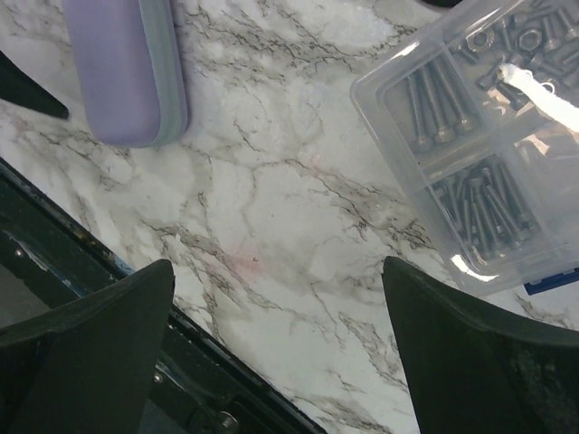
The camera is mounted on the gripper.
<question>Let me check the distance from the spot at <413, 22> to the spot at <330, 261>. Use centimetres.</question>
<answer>16.6cm.</answer>
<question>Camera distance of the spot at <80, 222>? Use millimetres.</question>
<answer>381mm.</answer>
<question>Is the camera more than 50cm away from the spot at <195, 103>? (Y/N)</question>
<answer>N.</answer>
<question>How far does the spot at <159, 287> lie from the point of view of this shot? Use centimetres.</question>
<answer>13.2cm.</answer>
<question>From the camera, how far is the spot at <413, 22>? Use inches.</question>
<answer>8.0in.</answer>
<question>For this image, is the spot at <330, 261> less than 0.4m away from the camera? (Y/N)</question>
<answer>Y.</answer>
